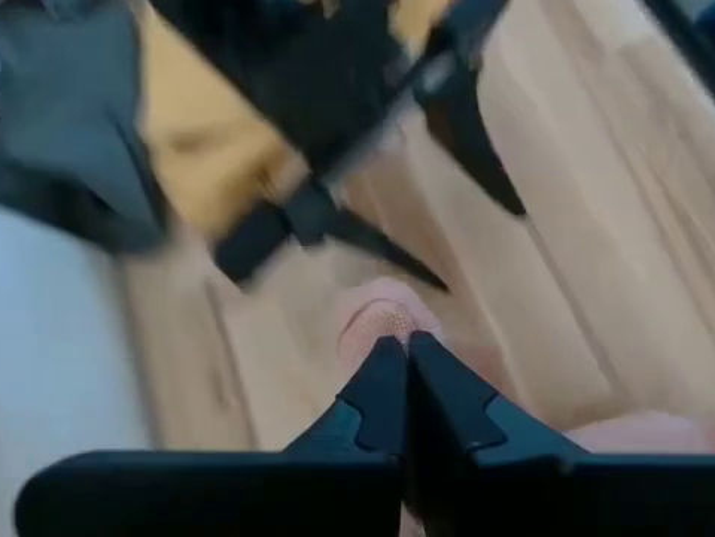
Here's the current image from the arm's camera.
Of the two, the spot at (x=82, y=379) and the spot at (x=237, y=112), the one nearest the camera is the spot at (x=82, y=379).
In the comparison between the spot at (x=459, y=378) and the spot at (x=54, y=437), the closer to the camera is the spot at (x=459, y=378).
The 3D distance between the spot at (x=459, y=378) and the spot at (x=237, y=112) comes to 34.5 cm.
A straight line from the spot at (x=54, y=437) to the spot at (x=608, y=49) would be 42.7 cm long.
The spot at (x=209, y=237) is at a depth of 38.0 cm.
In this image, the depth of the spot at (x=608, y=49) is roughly 32.8 cm.
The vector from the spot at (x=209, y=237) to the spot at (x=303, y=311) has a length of 10.2 cm.
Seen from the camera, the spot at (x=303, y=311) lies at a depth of 34.3 cm.
